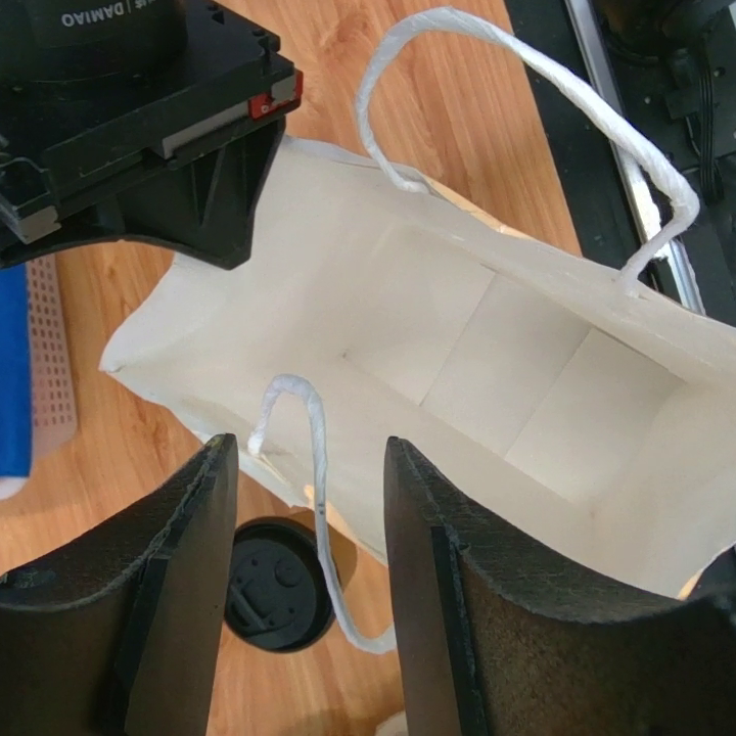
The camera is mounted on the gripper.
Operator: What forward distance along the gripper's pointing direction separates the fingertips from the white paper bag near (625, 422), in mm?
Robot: 178 millimeters
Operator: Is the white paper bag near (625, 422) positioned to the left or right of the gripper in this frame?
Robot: Right
